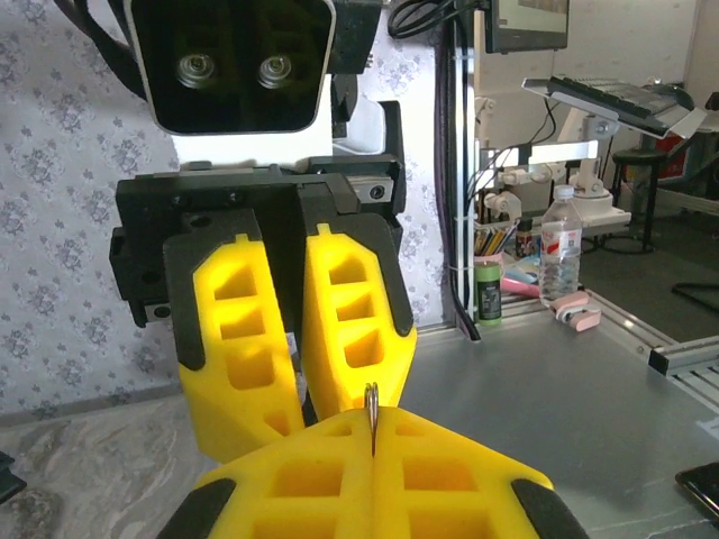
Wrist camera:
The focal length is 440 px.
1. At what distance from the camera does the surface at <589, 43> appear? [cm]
around 275.2 cm
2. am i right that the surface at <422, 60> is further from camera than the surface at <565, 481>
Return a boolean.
true
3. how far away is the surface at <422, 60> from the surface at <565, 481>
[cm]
around 58.6 cm
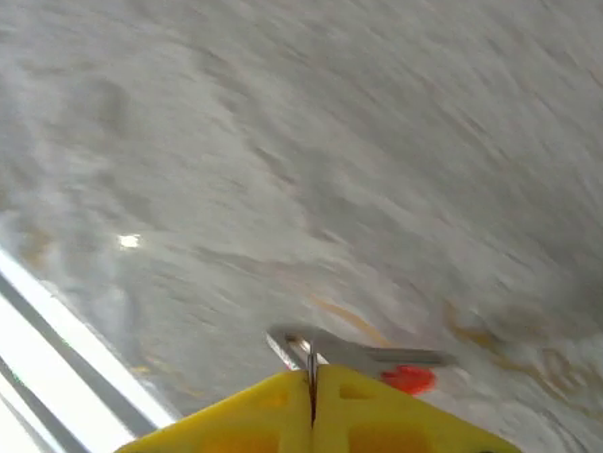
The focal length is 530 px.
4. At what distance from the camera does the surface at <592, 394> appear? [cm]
around 12.7 cm
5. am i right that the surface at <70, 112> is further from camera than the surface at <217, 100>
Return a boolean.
true
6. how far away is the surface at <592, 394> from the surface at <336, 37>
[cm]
around 11.8 cm
